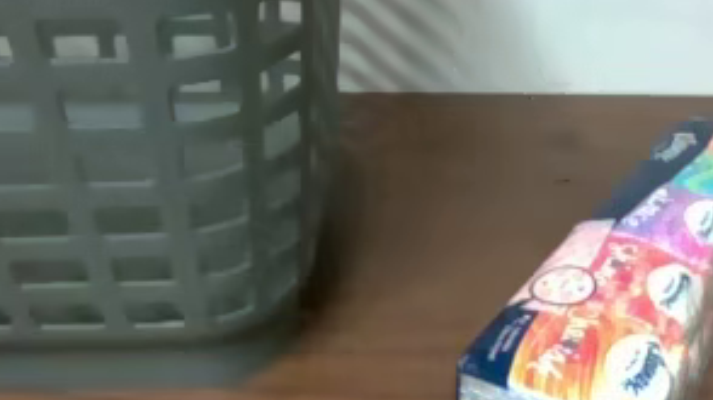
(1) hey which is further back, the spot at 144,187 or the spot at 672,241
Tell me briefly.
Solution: The spot at 672,241 is more distant.
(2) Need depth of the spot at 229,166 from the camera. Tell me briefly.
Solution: 0.296 m.
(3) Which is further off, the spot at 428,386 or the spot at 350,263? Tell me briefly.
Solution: My answer is the spot at 350,263.
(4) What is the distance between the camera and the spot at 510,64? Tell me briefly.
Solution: Approximately 0.608 m.
